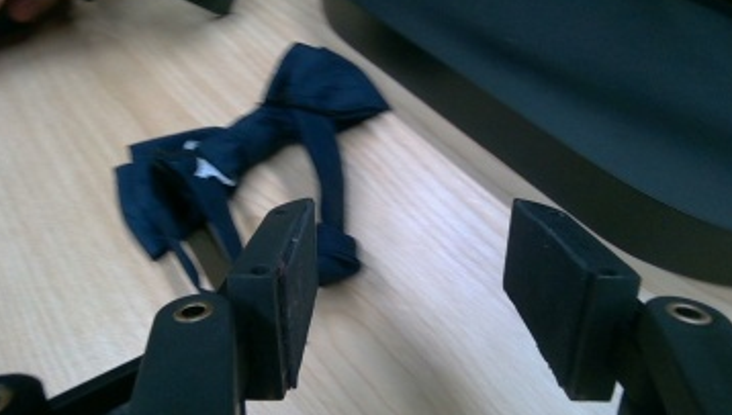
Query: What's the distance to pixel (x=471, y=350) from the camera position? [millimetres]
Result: I'd estimate 139 mm.
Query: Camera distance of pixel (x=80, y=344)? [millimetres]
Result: I'd estimate 152 mm.
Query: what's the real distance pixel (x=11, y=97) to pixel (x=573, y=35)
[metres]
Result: roughly 0.283 m
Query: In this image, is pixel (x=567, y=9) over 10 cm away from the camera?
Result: Yes
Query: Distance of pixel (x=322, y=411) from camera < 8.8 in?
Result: Yes
